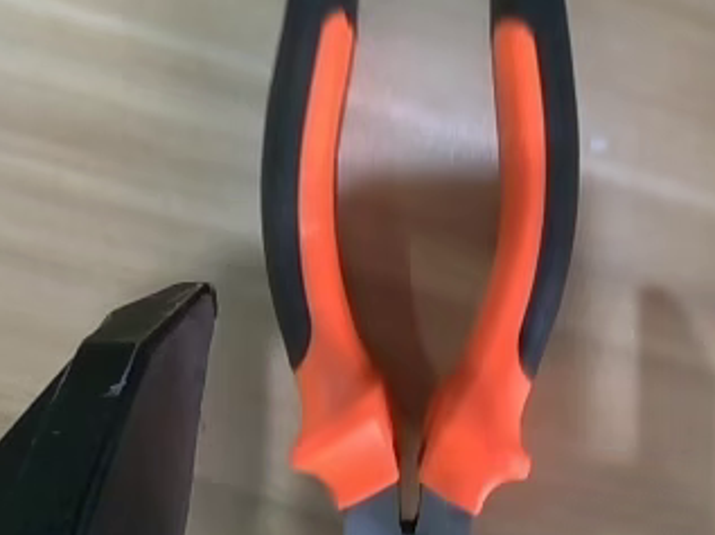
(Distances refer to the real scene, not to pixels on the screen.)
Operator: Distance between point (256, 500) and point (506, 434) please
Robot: Around 53 millimetres.
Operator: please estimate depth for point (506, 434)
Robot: Around 158 millimetres.
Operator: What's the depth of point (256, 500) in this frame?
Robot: Around 177 millimetres.
